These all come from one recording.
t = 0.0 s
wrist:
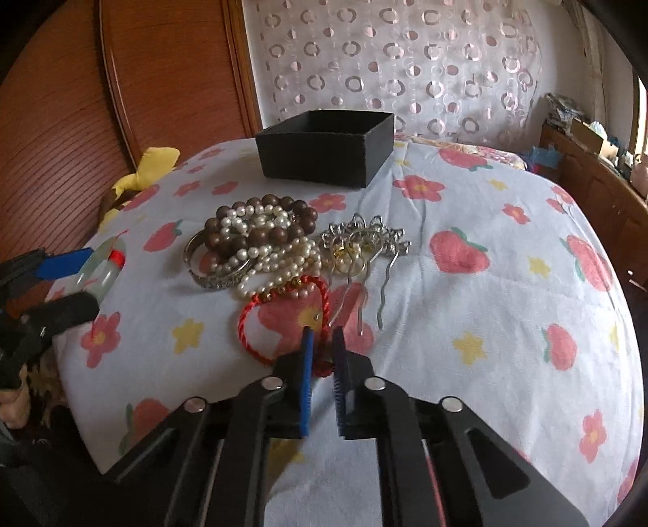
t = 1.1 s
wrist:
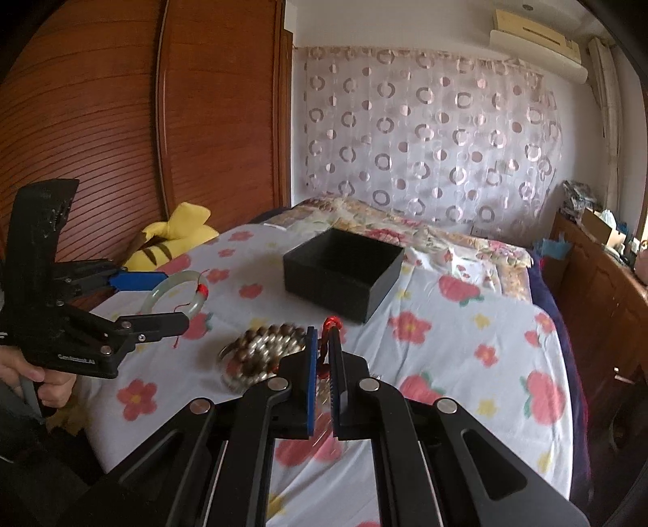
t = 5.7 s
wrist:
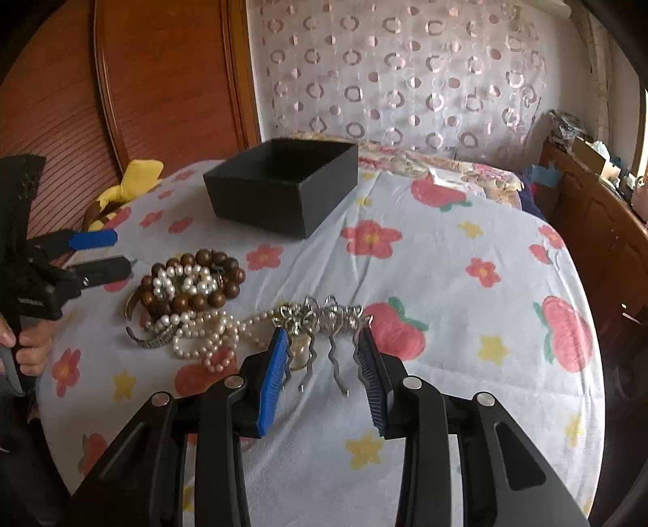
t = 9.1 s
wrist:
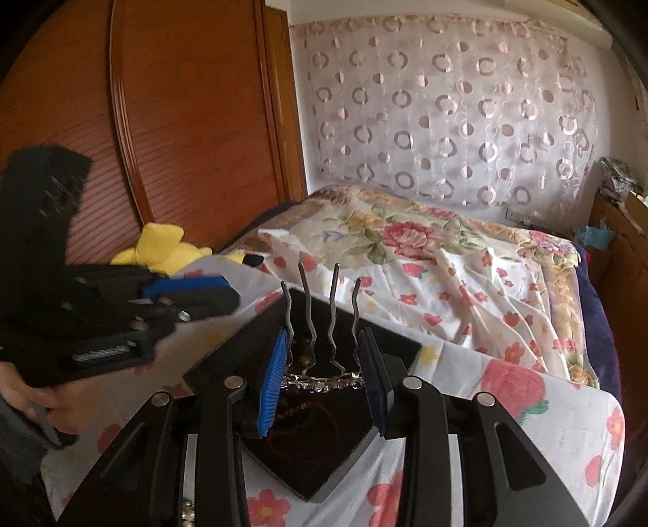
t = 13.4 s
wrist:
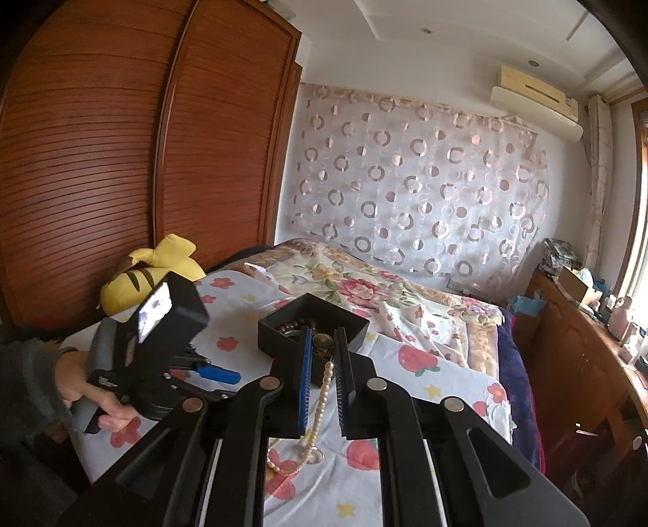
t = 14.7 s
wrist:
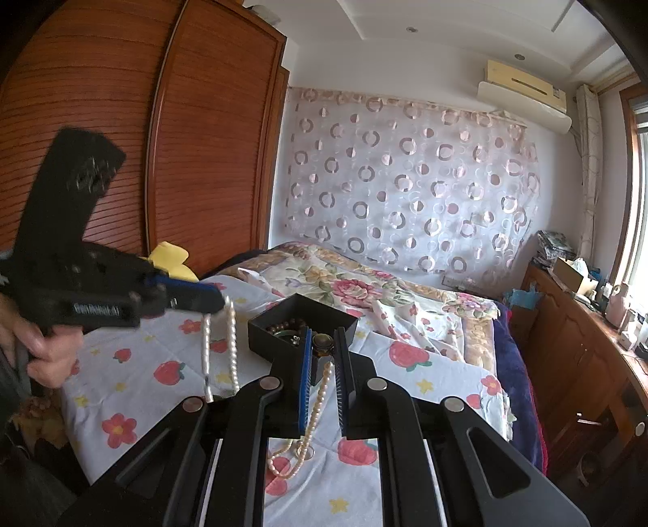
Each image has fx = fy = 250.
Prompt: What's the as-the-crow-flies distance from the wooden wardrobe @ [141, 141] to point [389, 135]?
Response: Roughly 179.7 cm in a straight line.

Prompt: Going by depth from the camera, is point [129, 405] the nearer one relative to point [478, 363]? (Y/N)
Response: Y

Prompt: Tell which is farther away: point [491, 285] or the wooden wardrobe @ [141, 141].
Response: My answer is point [491, 285].

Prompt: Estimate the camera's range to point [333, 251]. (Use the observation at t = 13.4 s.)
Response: It's 154.1 cm away.

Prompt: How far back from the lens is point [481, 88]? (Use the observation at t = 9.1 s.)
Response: The depth is 104.4 cm.

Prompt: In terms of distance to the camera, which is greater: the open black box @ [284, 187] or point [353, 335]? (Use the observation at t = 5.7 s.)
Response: Looks like the open black box @ [284, 187].

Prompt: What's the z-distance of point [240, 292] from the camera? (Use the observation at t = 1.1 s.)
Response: 34.9 cm or so.

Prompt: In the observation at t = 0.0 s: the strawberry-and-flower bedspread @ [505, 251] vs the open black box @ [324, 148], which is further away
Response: The open black box, by depth.

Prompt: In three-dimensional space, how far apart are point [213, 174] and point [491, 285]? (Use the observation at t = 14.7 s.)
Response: Roughly 216.1 cm in a straight line.

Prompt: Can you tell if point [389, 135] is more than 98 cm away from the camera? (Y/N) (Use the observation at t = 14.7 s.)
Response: Y

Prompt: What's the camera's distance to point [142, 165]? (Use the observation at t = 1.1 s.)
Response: Roughly 65.7 cm from the viewpoint.

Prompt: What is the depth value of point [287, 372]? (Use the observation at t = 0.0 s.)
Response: Looks like 8.8 cm.

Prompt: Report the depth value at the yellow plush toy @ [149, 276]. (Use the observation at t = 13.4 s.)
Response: The camera is 64.7 cm from the yellow plush toy @ [149, 276].

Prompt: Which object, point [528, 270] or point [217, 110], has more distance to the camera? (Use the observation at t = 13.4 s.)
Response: I think point [528, 270].

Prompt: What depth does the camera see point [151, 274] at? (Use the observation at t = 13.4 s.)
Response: I'd say 65.6 cm.

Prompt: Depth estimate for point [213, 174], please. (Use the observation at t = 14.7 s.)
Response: Looks like 102.4 cm.

